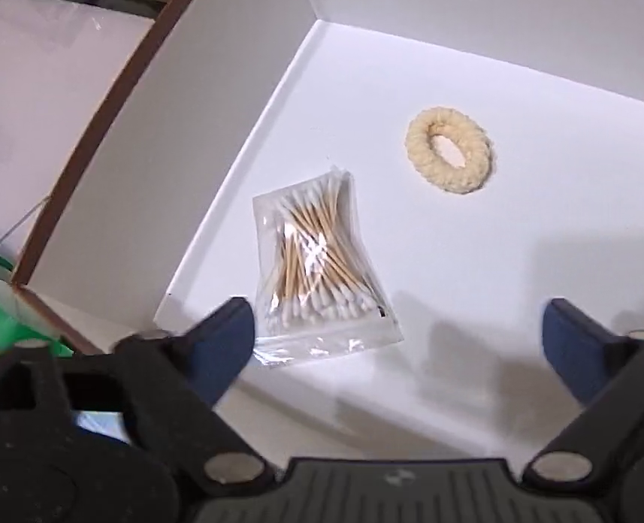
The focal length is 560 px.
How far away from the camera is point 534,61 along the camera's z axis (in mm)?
296

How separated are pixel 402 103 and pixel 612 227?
144 millimetres

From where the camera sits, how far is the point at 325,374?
0.296m

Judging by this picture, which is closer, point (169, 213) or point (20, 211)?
point (169, 213)

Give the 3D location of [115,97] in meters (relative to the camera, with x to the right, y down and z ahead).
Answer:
(-0.100, -0.074, 0.246)

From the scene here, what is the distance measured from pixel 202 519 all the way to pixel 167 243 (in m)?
0.277

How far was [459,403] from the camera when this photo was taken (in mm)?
271

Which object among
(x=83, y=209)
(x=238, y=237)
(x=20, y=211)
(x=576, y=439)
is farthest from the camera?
(x=20, y=211)

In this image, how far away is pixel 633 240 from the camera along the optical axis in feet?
0.861

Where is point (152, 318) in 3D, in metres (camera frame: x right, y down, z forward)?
(-0.104, 0.037, 0.333)

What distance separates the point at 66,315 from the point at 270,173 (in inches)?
6.06

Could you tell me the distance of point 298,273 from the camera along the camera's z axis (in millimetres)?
293

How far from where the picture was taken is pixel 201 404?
3.34 inches

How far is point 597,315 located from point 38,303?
10.53 inches

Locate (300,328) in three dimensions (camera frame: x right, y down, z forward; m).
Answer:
(-0.012, 0.034, 0.289)

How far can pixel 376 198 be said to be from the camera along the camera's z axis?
1.031 feet

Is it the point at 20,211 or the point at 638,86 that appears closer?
the point at 638,86

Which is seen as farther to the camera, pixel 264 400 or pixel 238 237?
pixel 238 237

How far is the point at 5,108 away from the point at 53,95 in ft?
0.226

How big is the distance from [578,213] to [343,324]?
0.452ft

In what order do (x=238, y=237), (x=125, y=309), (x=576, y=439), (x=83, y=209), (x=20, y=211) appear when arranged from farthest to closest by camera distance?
(x=20, y=211)
(x=238, y=237)
(x=125, y=309)
(x=83, y=209)
(x=576, y=439)

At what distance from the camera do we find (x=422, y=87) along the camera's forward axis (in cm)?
32.5

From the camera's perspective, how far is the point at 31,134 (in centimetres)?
43.5
